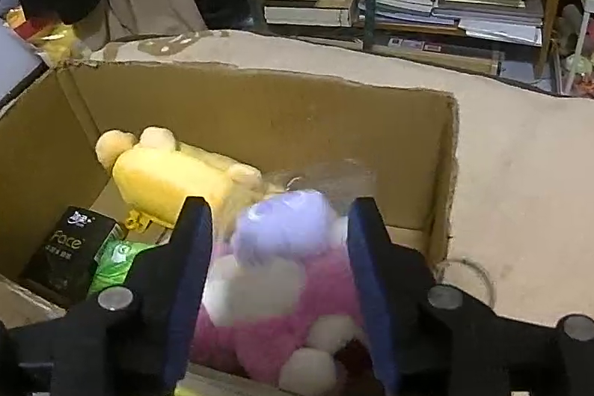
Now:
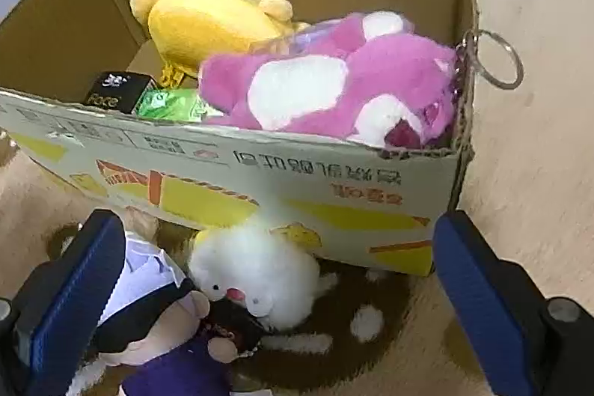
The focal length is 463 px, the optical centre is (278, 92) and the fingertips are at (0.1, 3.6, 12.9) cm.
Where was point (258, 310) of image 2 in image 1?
out of view
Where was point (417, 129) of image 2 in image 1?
[368, 351]
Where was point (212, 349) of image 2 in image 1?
out of view
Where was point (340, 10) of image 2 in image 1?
[314, 176]
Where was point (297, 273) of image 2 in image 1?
out of view
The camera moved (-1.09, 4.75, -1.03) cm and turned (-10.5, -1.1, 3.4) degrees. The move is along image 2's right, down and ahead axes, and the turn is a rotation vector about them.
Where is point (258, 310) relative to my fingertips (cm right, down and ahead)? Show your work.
In image 1: out of view, so can't triangulate
Depth ~ 19.2 cm
Right of the camera ~ -0.9 cm
Down from the camera ~ 9.8 cm
From the fingertips = (right, down, depth) - fingertips = (-0.9, 9.8, 19.2) - (0.1, 3.6, 12.9) = (-1.0, 6.2, 6.3) cm
Would the fingertips close on that exact spot? no
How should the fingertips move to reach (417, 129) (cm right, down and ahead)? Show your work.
In image 1: (368, 351)
Lens distortion: too large to triangulate
Depth ~ 16.2 cm
Right of the camera = (x - centre x) * depth / focal length = (417 - 278) * 16.2 / 463 = 4.9 cm
Down from the camera = (y - centre y) * depth / focal length = (129 - 92) * 16.2 / 463 = 1.3 cm
From the fingertips = (right, down, depth) - fingertips = (4.9, 1.3, 16.2) - (0.1, 3.6, 12.9) = (4.8, -2.3, 3.3) cm
Would the fingertips close on that exact spot? no
